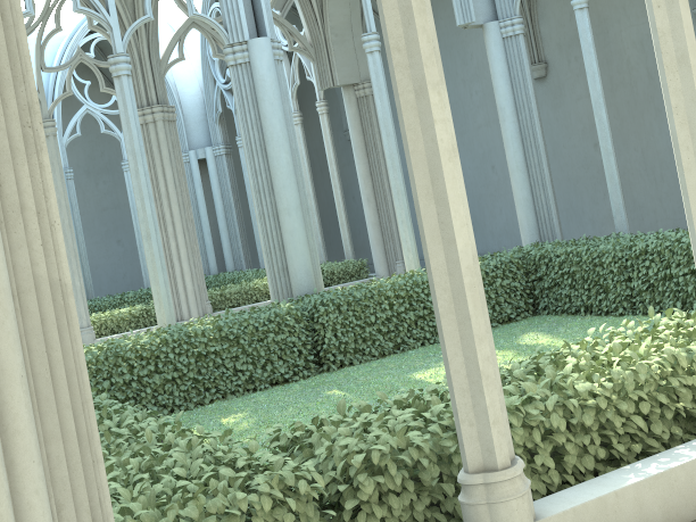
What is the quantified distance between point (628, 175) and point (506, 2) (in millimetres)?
5816

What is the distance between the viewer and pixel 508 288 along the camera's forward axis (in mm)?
12739

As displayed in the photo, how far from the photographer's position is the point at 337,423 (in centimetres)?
429

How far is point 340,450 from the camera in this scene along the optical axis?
12.8 feet

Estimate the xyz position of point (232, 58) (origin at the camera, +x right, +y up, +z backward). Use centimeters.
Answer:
(-140, 246, -1218)

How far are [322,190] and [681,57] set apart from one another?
85.9 ft

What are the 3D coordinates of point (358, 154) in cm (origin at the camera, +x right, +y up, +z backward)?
(19, 192, -1805)

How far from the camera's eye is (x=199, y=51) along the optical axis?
87.0 feet

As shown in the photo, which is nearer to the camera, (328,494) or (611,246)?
(328,494)

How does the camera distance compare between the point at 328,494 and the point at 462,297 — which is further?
the point at 328,494

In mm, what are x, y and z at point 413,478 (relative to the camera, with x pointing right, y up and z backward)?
(261, -856, -4050)

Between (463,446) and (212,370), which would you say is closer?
(463,446)

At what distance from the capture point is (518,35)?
13.8 metres

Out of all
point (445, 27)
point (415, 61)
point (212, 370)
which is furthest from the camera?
point (445, 27)

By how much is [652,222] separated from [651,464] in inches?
581

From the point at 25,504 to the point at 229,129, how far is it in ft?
92.6

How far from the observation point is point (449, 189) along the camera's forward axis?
3.51 metres

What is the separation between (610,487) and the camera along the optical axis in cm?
381

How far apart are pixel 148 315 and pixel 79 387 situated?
14.0m

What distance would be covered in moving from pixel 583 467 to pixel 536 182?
10.0m

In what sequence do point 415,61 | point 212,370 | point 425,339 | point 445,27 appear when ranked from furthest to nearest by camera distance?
point 445,27
point 425,339
point 212,370
point 415,61

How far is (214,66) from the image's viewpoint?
967 inches

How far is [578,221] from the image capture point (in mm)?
19868
